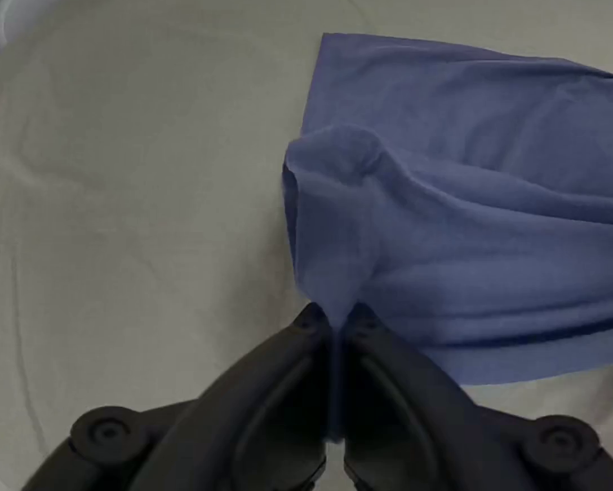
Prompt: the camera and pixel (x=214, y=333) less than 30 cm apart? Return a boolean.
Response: true

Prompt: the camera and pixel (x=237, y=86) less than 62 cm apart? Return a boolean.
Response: true

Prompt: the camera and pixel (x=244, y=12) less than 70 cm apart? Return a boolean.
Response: true

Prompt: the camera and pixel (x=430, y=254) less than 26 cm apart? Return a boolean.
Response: true

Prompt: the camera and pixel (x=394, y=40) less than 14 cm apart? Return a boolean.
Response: false

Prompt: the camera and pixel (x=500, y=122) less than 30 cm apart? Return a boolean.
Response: true

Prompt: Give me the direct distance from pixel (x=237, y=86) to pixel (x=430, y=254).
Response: roughly 21.7 cm

